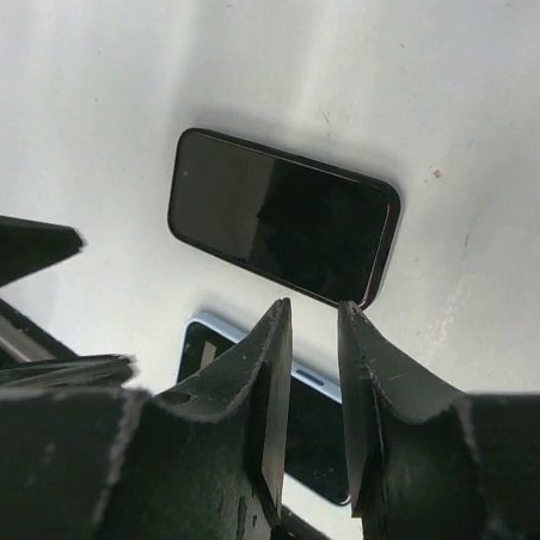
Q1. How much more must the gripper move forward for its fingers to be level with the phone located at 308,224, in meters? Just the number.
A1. 0.102

